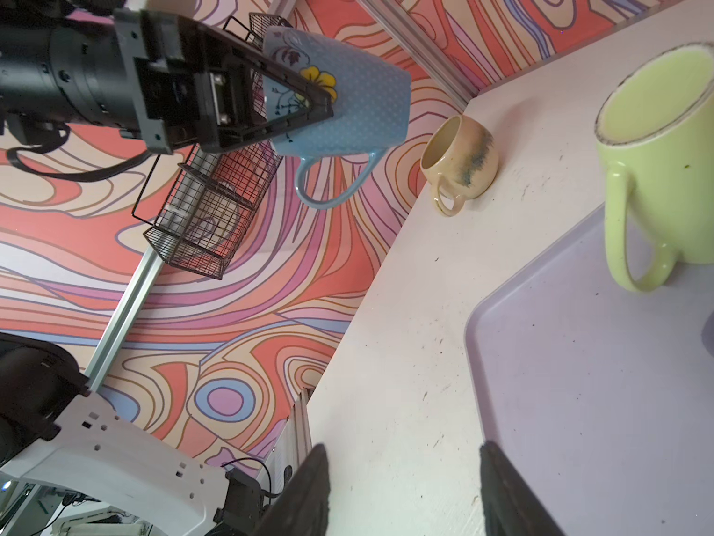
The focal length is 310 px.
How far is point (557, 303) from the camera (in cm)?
27.9
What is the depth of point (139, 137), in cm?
22.0
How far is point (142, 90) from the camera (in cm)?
17.2
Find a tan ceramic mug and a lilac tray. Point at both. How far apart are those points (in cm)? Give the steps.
Tan ceramic mug: pixel (461, 158), depth ≈ 40.7 cm
Lilac tray: pixel (676, 459), depth ≈ 17.5 cm
Difference in the image plane ≈ 25.1 cm
Depth difference = 40.7 − 17.5 = 23.2 cm
Distance = √(difference in the image plane² + depth difference²) = √(25.1² + 23.2²) = 34.2 cm
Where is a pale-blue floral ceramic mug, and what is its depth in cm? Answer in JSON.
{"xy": [367, 86], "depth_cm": 22.9}
